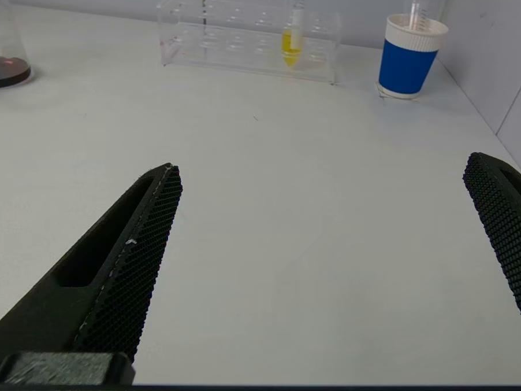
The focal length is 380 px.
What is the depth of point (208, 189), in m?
0.322
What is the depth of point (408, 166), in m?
0.385
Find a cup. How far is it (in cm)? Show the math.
Pixel: (412, 45)
Edges: (402, 98), (416, 29)
Span in the image = sqrt((416 - 402)^2 + (98 - 29)^2) = 70 px
Physical span ≈ 8.9 cm
Depth = focal length * physical span / span in the image = 380 * 8.9 / 70 = 48.3 cm
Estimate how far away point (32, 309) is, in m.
0.070
